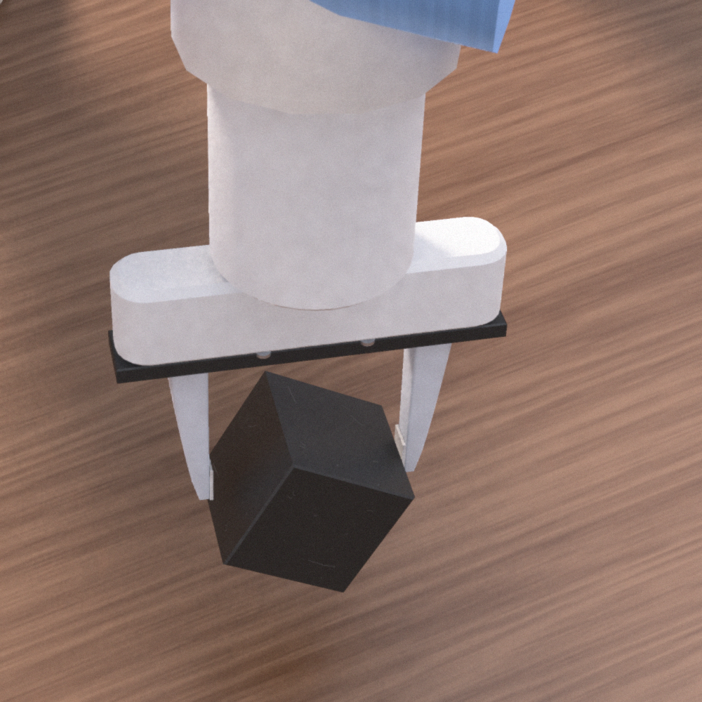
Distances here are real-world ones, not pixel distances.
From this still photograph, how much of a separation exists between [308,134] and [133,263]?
0.286 ft

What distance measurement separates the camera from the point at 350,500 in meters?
0.615

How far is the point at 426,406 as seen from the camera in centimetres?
62.1

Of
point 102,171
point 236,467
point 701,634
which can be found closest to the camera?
point 236,467

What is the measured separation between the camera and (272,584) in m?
0.731

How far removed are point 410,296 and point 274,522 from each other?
0.305 feet

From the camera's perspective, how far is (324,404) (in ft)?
2.091

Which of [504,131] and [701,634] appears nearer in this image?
[701,634]

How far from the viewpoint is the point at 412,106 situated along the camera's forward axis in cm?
52.1

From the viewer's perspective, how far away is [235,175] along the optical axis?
0.529 m

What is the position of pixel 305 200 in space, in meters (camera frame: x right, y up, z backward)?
(-0.013, 0.043, -0.523)

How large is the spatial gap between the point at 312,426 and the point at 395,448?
3.5cm

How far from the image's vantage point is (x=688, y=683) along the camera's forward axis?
2.354ft

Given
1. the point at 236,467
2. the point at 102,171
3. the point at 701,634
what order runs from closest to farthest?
the point at 236,467 → the point at 701,634 → the point at 102,171

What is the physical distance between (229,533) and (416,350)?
91 millimetres

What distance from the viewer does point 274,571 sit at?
629 mm

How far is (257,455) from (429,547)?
0.142m

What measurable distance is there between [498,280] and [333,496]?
92 millimetres

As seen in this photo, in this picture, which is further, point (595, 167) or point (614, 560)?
point (595, 167)

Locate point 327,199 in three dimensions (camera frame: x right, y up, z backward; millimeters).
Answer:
(-7, 43, -523)

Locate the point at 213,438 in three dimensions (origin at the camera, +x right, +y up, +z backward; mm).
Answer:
(-57, -36, -761)

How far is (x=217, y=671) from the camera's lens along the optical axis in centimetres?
71.2

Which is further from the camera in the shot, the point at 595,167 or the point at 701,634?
the point at 595,167
